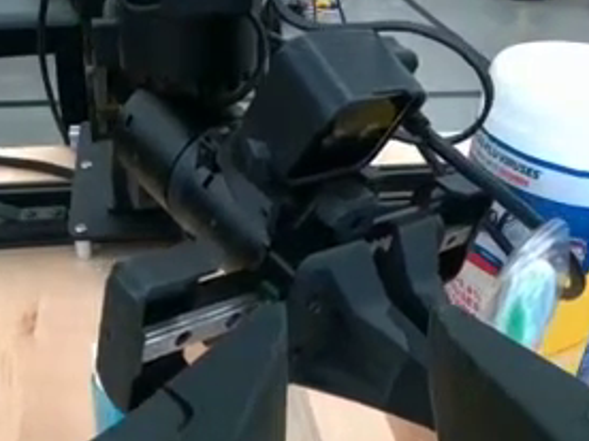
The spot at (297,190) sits 254 millimetres from the camera.
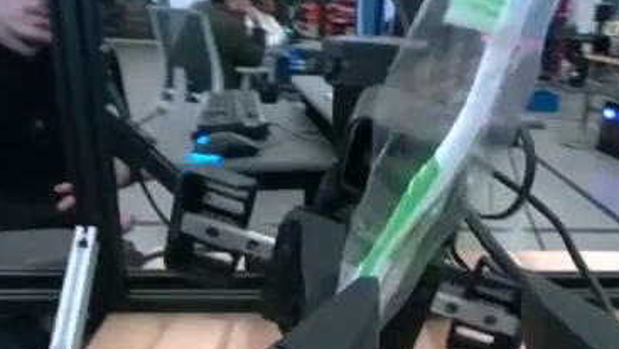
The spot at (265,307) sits 265 millimetres from the camera.
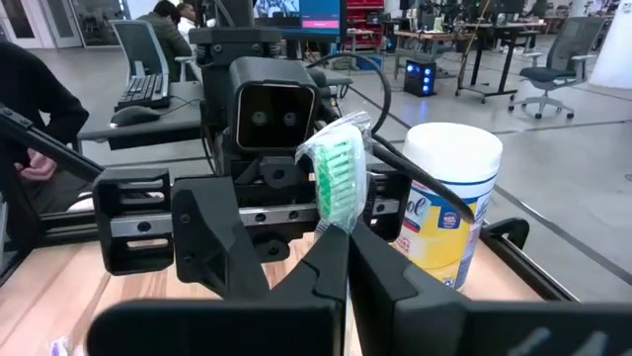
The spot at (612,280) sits 1632 millimetres from the camera.
